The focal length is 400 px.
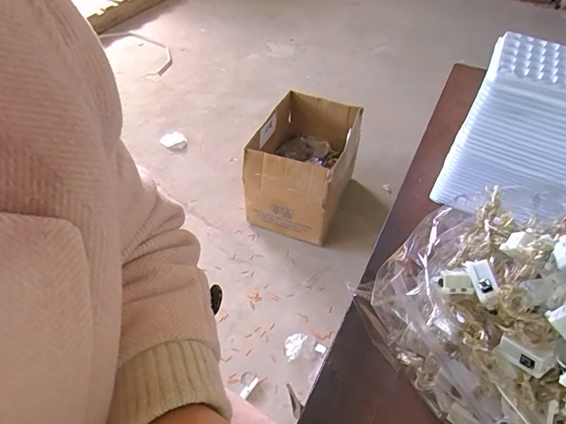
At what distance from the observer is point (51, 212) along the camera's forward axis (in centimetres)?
21.3

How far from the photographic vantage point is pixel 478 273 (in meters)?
0.248

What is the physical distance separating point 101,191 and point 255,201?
104.3cm

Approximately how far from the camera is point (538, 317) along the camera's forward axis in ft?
0.722

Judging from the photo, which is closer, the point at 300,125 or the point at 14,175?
the point at 14,175

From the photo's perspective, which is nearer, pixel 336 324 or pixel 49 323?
pixel 49 323

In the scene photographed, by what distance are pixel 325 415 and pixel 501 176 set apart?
279mm

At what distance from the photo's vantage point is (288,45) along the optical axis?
222.4 cm

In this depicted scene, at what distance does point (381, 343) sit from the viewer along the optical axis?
13.26 inches

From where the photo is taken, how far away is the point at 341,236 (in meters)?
1.383

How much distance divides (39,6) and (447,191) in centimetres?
38.7

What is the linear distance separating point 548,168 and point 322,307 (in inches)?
34.37

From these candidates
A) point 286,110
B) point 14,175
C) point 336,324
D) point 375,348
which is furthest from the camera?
point 286,110

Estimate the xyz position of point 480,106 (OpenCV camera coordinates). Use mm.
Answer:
(182, -97, 357)

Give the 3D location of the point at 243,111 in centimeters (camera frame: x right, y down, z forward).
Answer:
(-17.9, -46.1, 184.6)

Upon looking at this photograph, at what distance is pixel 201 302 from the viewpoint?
12.42 inches

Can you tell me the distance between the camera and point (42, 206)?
211 millimetres

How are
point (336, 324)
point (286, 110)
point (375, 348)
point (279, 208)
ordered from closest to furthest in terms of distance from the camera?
point (375, 348)
point (336, 324)
point (279, 208)
point (286, 110)

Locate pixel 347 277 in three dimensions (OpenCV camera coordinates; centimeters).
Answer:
(20.0, 20.2, 121.8)

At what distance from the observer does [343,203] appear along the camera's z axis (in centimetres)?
144.0

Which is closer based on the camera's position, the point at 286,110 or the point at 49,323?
the point at 49,323

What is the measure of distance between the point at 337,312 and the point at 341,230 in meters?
0.335

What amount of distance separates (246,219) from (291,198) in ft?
0.766
